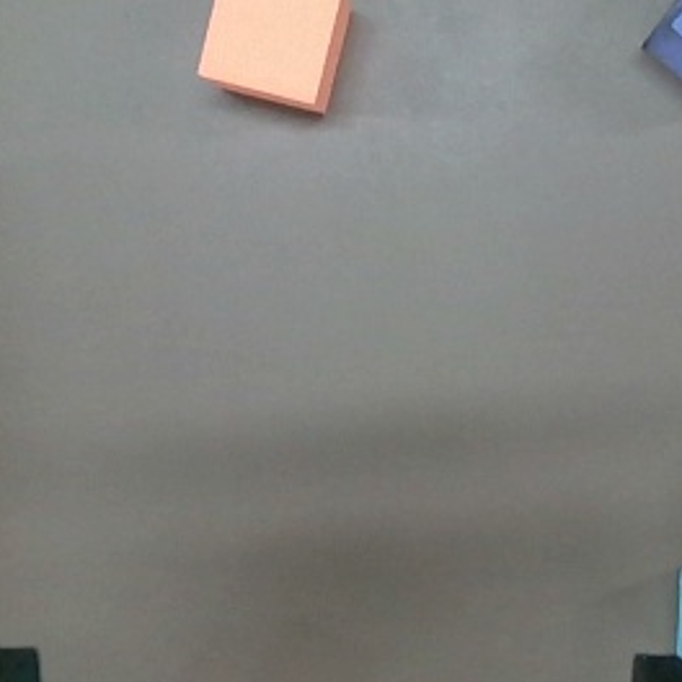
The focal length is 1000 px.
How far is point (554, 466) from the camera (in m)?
0.57
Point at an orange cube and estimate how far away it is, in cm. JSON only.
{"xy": [277, 27], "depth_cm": 48.7}
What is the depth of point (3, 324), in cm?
56.2
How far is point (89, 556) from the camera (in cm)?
57.4
